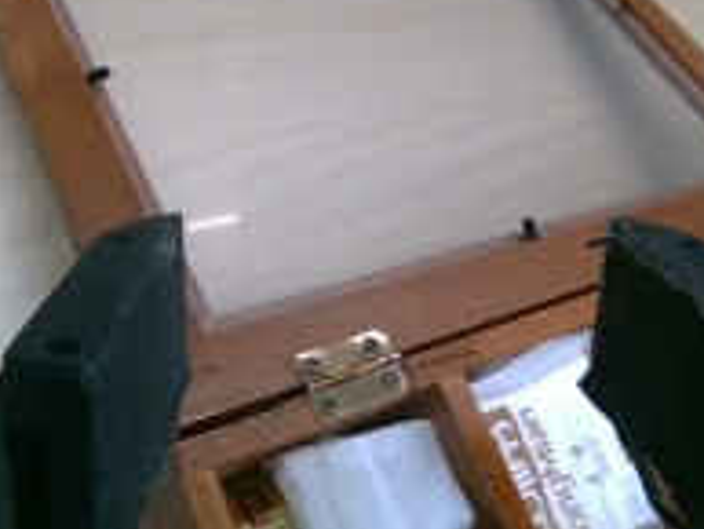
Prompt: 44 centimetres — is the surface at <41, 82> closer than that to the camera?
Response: yes

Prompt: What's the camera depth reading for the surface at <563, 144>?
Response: approx. 31.2 centimetres

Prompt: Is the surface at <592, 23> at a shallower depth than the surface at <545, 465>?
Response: no

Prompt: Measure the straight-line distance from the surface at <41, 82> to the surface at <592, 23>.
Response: approx. 25.8 centimetres

